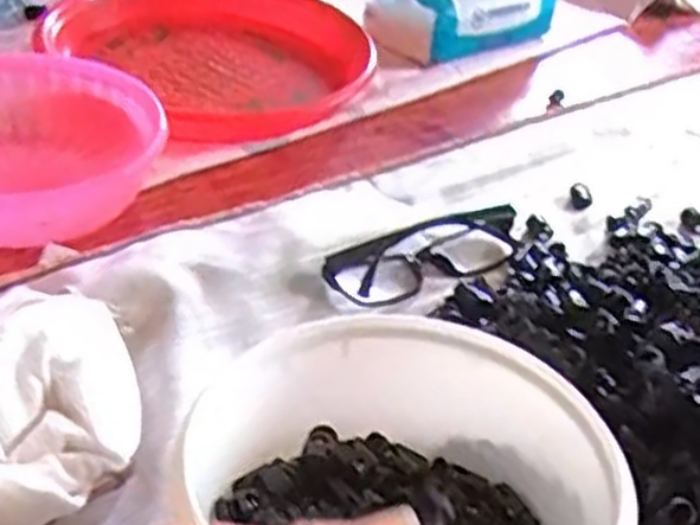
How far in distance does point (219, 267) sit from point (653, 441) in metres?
0.254

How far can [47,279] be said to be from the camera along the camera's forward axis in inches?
20.25

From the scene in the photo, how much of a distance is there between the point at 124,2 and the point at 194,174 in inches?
12.10

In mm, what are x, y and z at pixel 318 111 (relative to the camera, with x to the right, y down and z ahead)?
(-24, -115, 701)

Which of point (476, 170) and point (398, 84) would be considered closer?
point (476, 170)

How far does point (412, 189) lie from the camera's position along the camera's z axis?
24.94 inches

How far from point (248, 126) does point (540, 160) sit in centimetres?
21.9

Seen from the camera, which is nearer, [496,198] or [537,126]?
[496,198]

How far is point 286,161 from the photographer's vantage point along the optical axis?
67.2 cm

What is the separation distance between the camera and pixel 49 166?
0.643m

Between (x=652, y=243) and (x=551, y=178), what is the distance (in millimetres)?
103

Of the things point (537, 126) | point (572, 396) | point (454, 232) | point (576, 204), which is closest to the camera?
point (572, 396)

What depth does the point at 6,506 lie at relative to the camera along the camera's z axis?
33.8 cm

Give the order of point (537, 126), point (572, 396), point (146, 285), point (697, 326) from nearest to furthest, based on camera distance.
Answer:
point (572, 396), point (697, 326), point (146, 285), point (537, 126)

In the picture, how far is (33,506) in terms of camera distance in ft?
1.121

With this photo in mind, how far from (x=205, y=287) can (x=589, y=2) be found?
1.970 ft

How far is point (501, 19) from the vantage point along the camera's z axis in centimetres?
82.0

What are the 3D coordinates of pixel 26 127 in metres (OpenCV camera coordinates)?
(-0.235, -0.098, 0.670)

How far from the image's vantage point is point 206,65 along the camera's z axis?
0.783 meters

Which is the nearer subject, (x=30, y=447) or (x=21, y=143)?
(x=30, y=447)

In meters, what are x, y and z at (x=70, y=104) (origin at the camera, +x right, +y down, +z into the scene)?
(-0.200, -0.112, 0.657)

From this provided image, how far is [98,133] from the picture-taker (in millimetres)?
650

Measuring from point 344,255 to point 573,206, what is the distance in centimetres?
19.3
